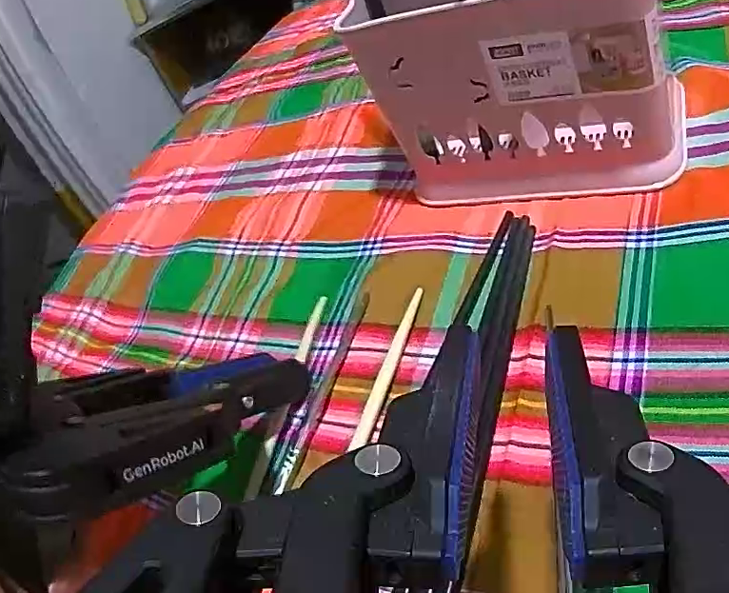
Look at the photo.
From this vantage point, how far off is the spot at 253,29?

59.4 inches

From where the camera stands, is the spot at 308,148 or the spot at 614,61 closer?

the spot at 614,61

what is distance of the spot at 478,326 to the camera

9.8 inches

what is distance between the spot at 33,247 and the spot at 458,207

8.4 inches

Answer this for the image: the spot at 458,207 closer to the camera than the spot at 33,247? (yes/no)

no

